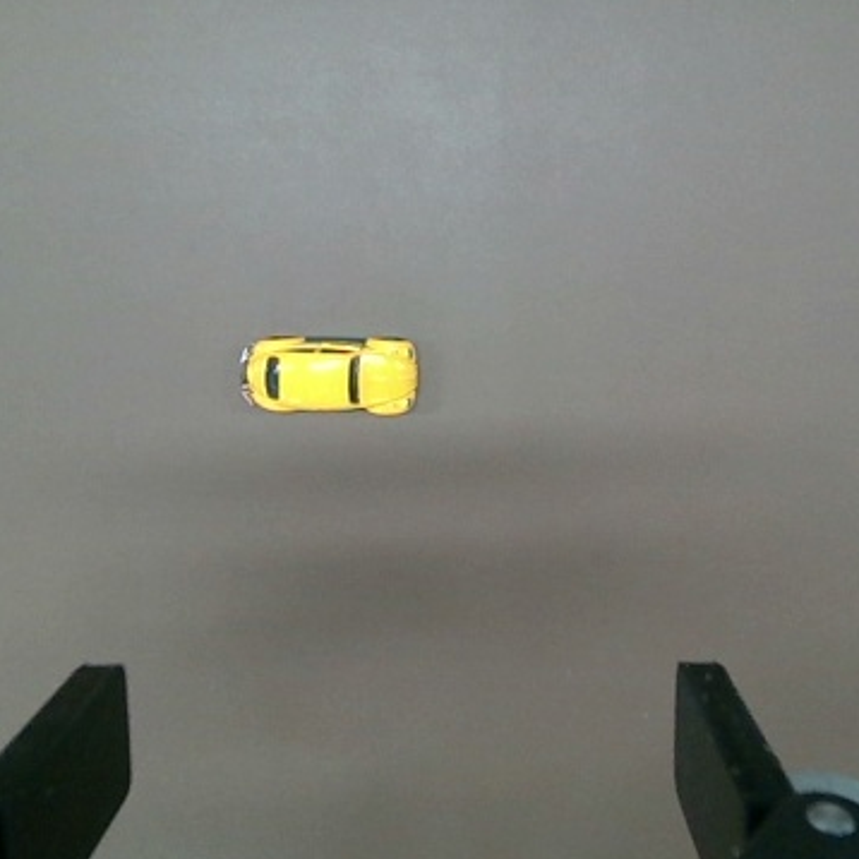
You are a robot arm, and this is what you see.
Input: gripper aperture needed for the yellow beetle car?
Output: I'd estimate 4.6 cm.
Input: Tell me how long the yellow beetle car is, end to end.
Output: It measures roughly 10.7 cm.
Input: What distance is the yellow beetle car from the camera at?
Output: Around 56.8 cm.
